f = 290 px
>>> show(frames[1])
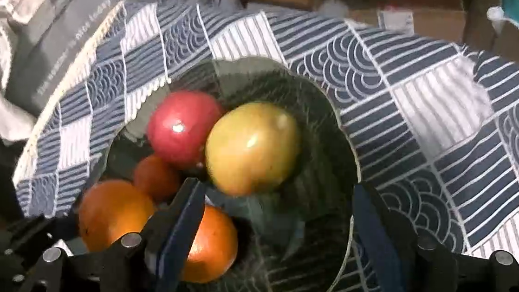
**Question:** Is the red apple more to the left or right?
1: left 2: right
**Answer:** 1

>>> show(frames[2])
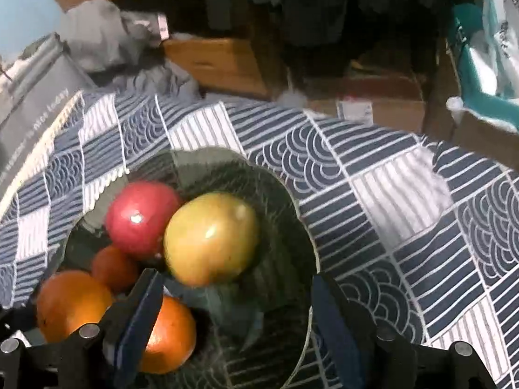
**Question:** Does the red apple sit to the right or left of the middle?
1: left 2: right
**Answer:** 1

